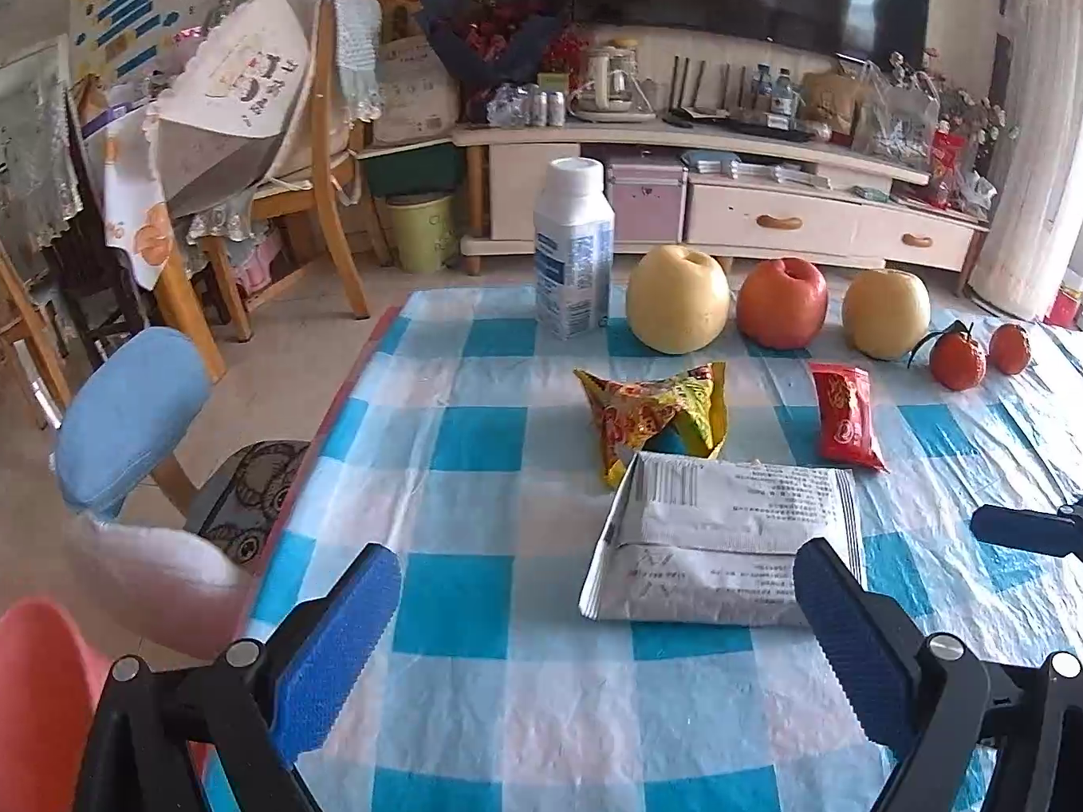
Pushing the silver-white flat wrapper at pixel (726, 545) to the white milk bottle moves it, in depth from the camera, farther
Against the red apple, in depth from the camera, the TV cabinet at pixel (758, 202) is farther.
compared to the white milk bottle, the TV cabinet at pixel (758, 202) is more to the right in this shot.
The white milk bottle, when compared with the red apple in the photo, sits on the left.
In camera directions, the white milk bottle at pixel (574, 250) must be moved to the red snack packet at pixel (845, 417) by 17.4 cm right, 11.6 cm down and 4.5 cm back.
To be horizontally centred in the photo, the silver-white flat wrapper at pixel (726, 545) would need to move left.
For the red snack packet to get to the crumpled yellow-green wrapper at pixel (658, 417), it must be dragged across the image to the left.
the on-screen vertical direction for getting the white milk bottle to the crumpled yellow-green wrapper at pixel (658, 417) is down
